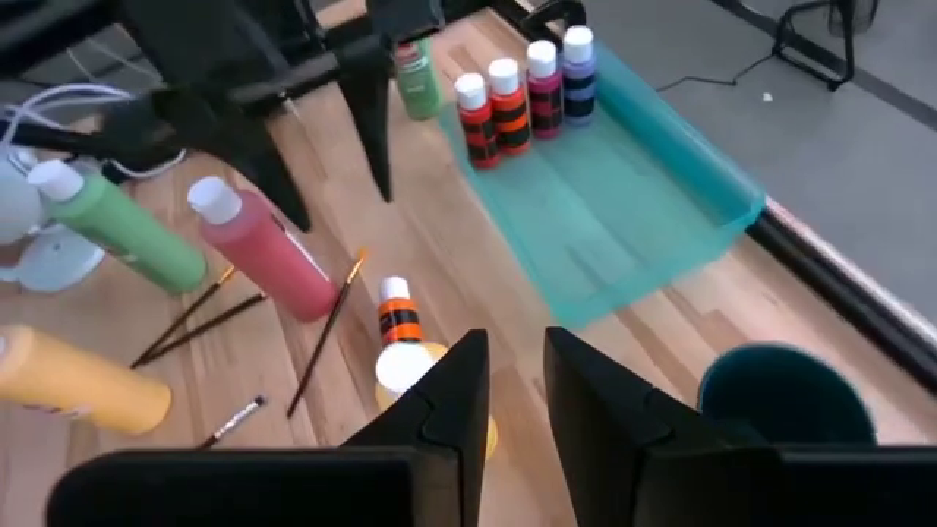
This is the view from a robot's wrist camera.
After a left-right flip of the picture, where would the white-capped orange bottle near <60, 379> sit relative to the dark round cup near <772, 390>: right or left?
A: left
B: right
B
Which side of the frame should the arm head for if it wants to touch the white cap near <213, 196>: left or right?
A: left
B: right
A
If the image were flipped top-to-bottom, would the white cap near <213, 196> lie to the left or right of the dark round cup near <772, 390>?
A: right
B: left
B
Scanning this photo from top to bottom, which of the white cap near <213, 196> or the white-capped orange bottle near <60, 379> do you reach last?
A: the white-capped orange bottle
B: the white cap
A
